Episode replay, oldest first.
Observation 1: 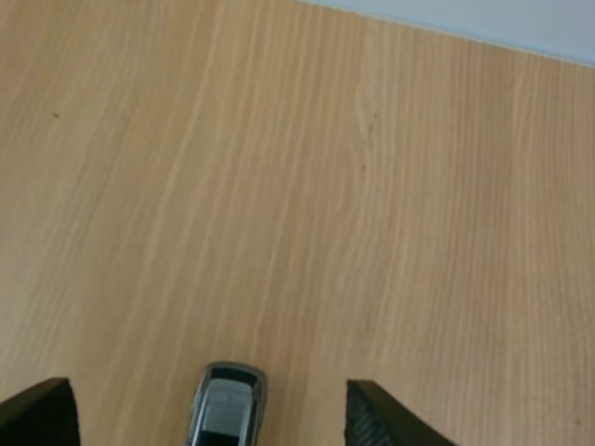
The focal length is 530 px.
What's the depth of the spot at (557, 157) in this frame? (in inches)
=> 10.9
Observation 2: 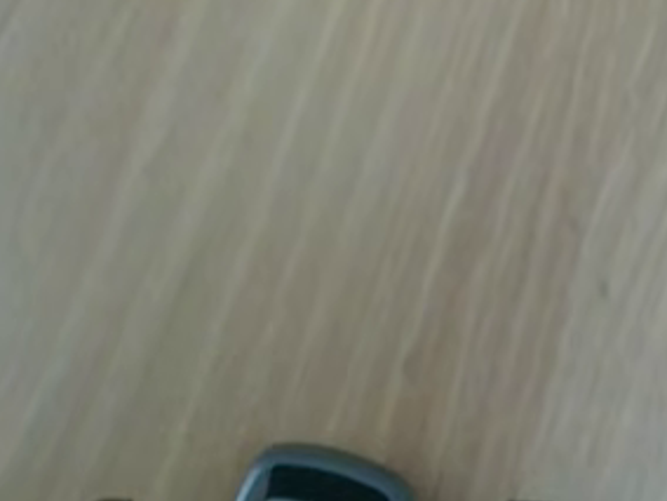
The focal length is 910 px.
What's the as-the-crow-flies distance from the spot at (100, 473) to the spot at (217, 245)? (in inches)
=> 1.6
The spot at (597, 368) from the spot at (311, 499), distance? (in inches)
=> 2.2
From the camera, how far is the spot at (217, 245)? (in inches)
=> 6.1
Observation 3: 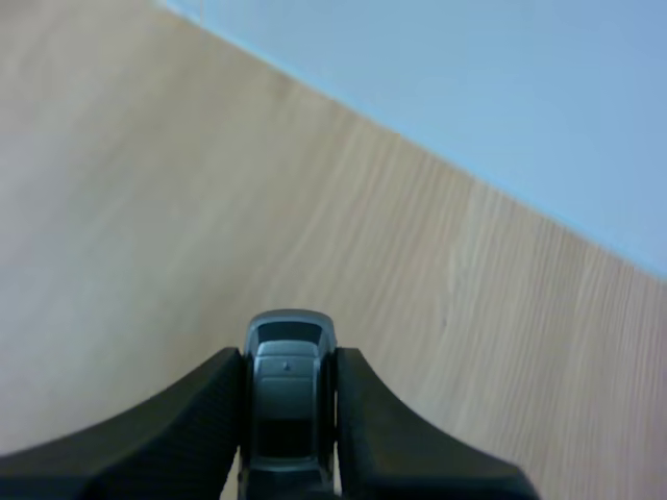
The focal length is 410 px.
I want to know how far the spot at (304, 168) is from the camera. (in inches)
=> 8.8
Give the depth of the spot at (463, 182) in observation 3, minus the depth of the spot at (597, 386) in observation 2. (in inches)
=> 3.8
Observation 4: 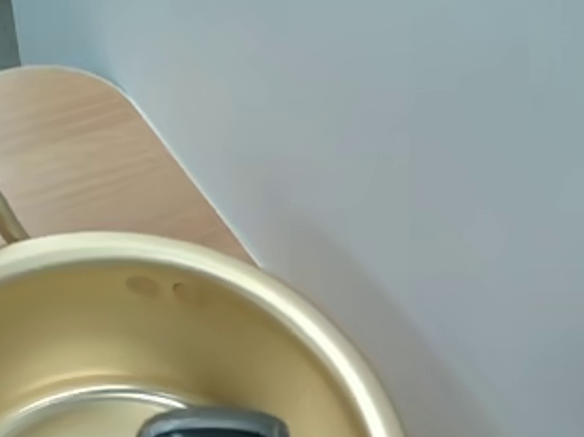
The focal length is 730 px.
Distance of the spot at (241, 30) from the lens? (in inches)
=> 11.4
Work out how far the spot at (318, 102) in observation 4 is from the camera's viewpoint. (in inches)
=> 10.4
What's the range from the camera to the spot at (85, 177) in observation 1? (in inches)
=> 9.4
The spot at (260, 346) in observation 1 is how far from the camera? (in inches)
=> 8.6
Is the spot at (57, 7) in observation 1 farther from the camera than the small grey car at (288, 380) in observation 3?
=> Yep
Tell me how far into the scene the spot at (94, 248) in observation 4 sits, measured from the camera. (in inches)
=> 9.3
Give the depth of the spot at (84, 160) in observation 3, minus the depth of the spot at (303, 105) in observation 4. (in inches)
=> -3.0
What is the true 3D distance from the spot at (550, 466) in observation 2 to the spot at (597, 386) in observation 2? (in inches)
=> 0.6
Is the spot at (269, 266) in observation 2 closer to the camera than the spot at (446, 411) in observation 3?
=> Yep
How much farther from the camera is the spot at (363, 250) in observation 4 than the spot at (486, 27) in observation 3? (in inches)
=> 2.2
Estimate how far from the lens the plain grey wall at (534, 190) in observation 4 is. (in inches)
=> 7.7
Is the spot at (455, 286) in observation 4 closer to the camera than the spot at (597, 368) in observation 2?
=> Nope
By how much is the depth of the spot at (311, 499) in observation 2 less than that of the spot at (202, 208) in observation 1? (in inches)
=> 4.4
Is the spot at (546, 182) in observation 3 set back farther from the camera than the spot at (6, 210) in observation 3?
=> Yep
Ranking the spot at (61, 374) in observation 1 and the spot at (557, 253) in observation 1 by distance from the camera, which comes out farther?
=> spot at (557, 253) in observation 1
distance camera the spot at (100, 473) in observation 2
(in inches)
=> 5.8
